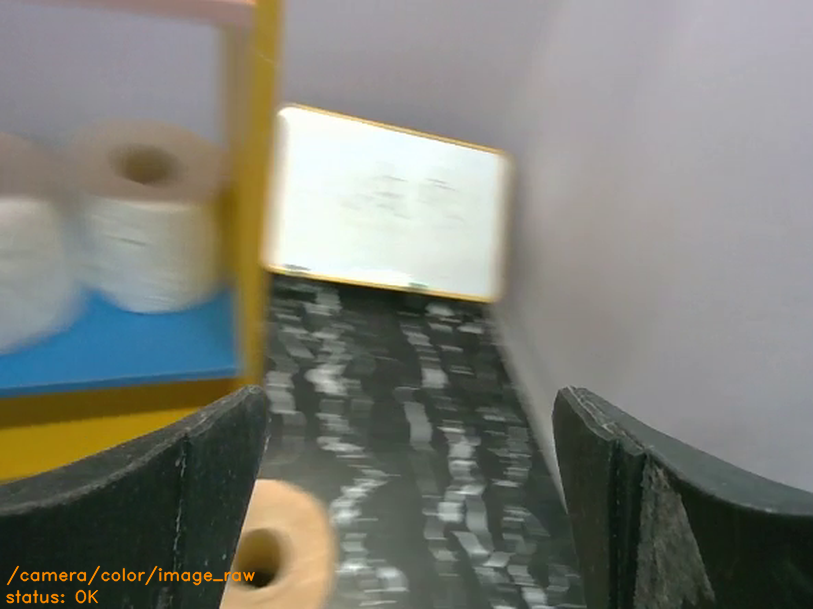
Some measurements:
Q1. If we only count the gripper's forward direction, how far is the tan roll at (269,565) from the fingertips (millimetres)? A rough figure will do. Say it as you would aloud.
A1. Thirty-nine millimetres

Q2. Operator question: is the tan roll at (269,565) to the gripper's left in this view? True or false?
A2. True

